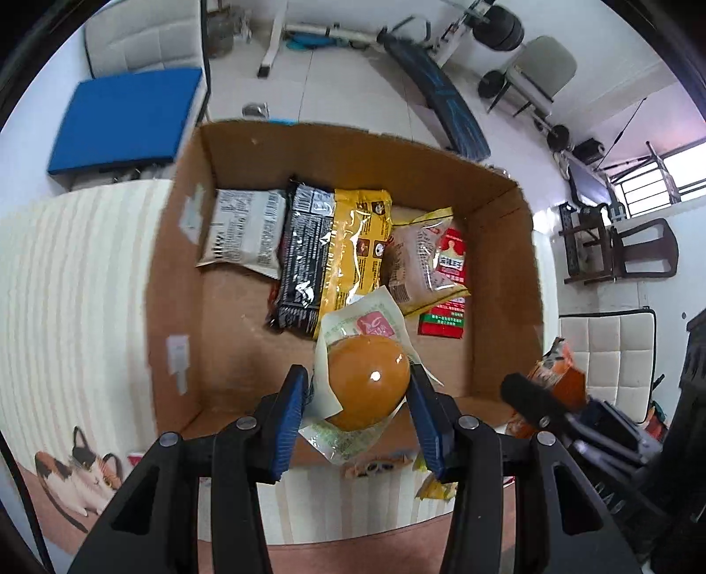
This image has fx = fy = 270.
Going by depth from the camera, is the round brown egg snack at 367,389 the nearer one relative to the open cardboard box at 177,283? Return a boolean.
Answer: True
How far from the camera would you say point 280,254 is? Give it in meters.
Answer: Roughly 0.25 meters from the viewpoint.
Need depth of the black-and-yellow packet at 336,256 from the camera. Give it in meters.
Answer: The depth is 0.25 meters.
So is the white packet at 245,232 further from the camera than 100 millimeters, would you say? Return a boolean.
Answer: True
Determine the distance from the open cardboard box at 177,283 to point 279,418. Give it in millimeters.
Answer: approx 172 millimeters
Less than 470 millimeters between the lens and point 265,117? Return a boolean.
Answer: False
